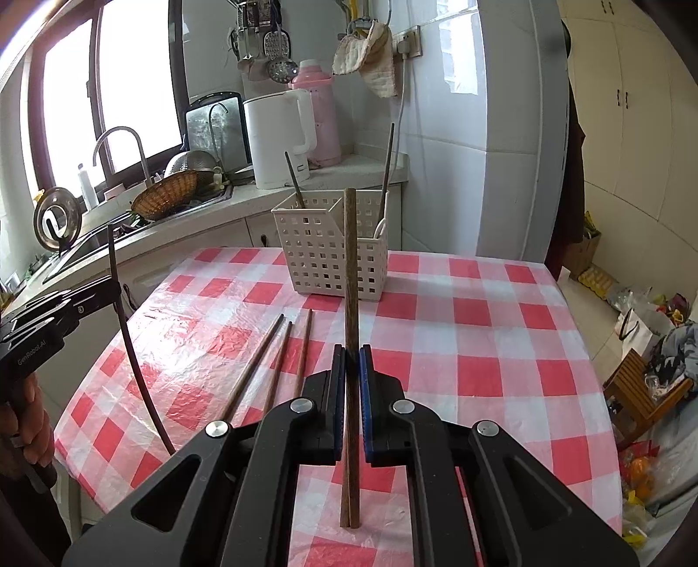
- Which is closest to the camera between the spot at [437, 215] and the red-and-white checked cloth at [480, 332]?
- The red-and-white checked cloth at [480, 332] is in front.
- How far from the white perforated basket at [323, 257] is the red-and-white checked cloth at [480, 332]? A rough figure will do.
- Roughly 241 mm in a straight line.
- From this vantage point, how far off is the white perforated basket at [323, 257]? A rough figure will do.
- 374 mm.
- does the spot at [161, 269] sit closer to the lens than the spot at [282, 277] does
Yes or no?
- No
